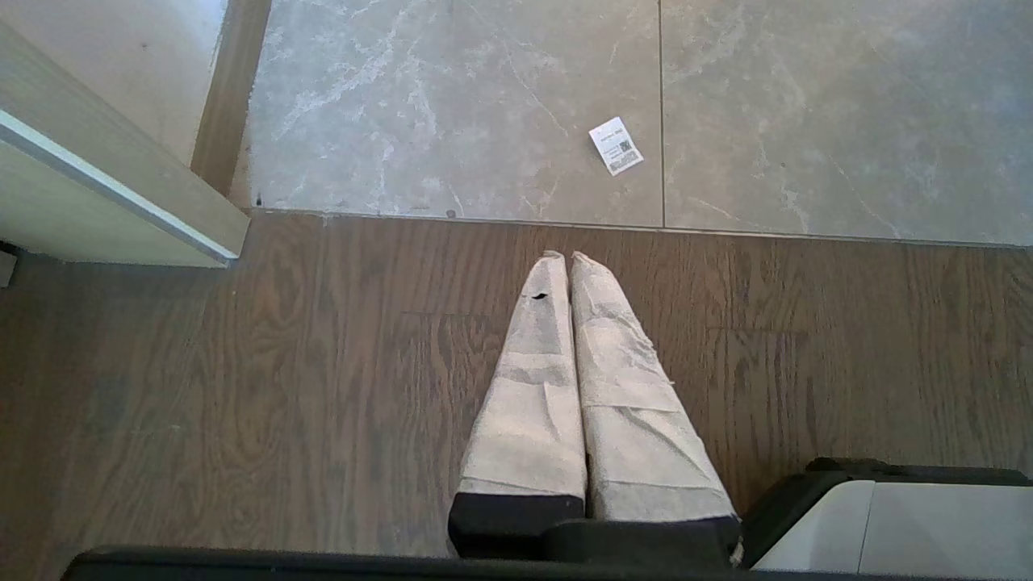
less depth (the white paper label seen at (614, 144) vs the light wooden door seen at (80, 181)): The light wooden door.
